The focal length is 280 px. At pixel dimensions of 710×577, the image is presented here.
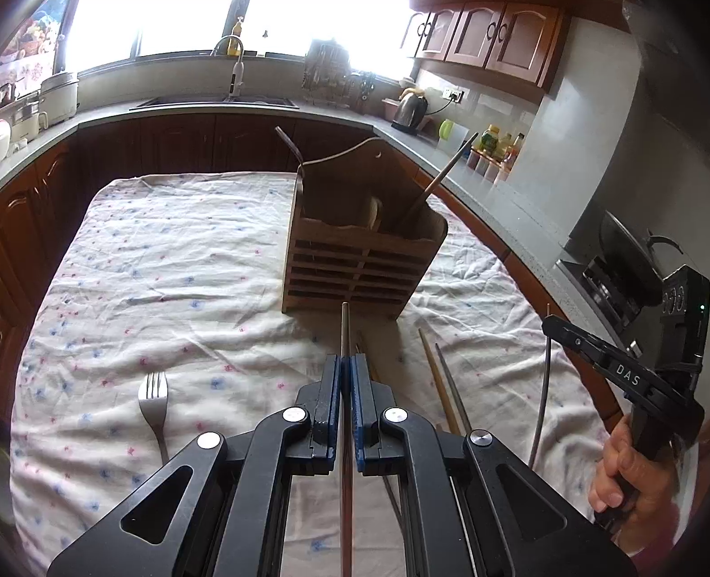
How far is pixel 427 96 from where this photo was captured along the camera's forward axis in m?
1.526

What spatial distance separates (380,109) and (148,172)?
1385 millimetres

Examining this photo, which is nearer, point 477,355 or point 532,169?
point 477,355

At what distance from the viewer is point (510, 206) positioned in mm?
789

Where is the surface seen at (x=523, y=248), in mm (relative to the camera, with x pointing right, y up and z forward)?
(384, 91, 544)

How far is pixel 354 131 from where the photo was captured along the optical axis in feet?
3.727

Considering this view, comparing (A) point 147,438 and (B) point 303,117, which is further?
(B) point 303,117

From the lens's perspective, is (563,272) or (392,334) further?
(563,272)

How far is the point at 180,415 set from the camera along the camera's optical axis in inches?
7.03

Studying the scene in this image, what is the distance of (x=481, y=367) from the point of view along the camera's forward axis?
31.9 cm

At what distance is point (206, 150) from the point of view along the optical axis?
975mm

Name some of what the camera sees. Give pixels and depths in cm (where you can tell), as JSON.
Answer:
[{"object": "metal chopstick", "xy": [344, 324]}, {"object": "wooden utensil holder", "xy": [356, 261], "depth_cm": 26.4}, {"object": "loose fork", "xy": [153, 401], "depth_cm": 17.2}, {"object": "cloth", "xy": [153, 275], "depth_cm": 26.9}]

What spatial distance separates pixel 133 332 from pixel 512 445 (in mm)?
429

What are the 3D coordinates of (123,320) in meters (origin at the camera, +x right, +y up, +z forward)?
(-0.242, -0.033, 0.214)

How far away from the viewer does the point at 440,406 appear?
0.264m

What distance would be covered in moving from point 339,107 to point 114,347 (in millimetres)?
1616

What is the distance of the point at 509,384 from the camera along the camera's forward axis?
0.310 meters

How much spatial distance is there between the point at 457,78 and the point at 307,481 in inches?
76.11
